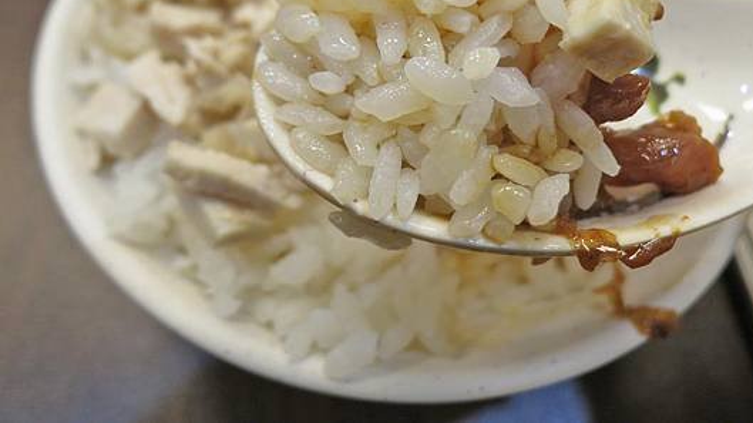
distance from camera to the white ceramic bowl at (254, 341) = 17.5 centimetres
